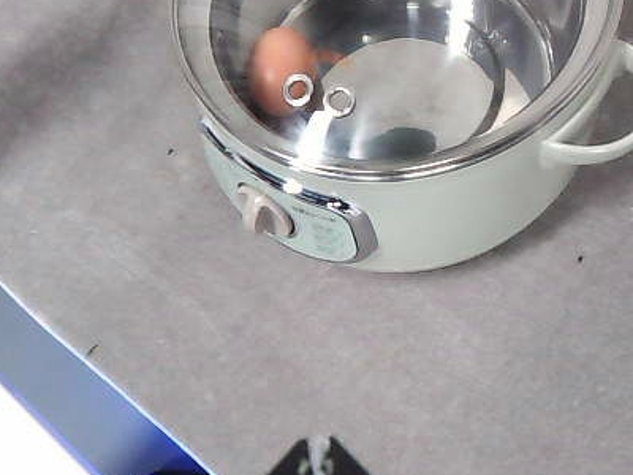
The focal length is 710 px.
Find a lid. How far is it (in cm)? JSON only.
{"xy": [432, 37], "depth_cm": 48.9}
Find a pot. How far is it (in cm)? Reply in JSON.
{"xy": [432, 203], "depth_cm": 36.7}
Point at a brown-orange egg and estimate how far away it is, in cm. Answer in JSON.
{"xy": [282, 62], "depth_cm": 43.3}
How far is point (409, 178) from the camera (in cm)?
34.7
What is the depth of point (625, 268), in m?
0.450
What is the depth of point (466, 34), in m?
0.479
